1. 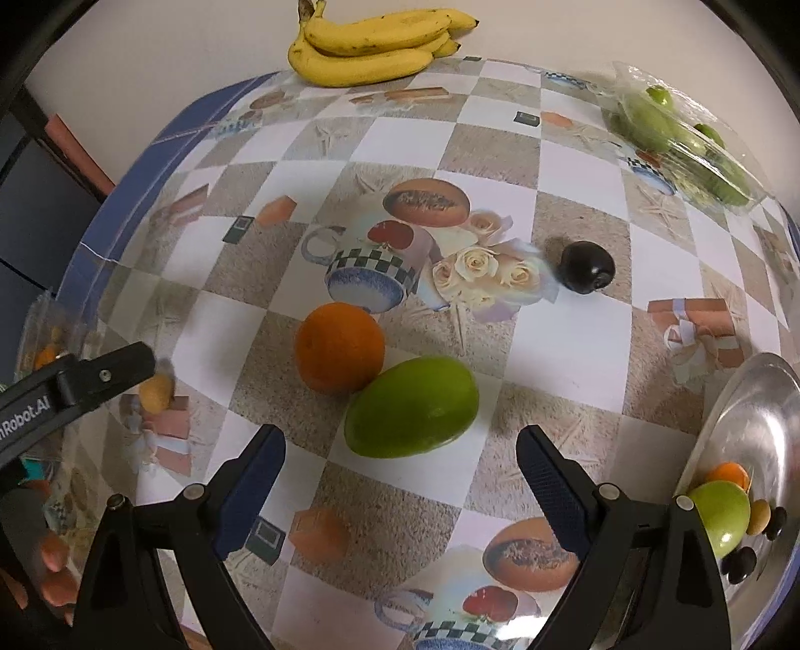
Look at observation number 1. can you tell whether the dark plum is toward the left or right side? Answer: Right
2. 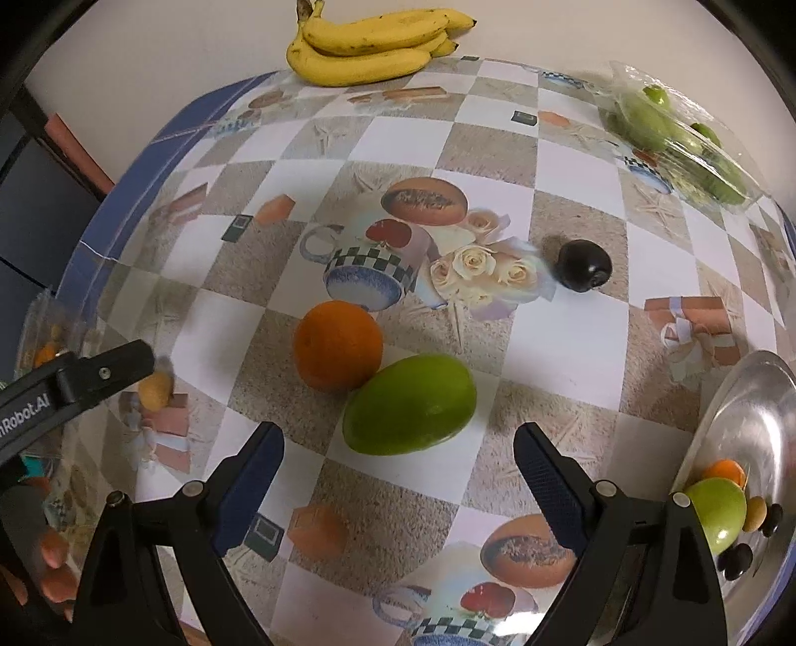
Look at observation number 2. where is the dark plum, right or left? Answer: Right
